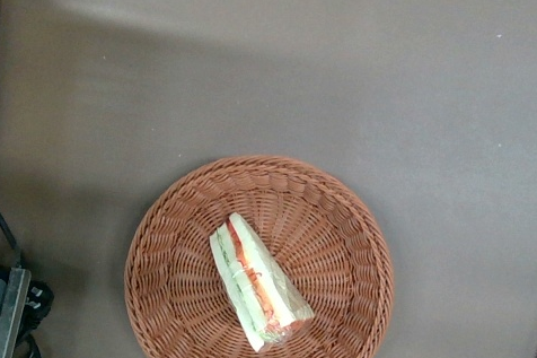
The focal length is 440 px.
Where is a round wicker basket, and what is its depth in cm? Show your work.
Position in the image: (340, 342)
Opposite edges: (124, 285), (393, 285)
Size in the image = 393 − 124 = 269 px
Physical size ≈ 29.2 cm
Depth = focal length × physical size ÷ size in the image = 440 × 29.2 ÷ 269 = 47.8 cm
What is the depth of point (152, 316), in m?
0.498
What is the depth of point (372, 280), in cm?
48.7
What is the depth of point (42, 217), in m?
0.522
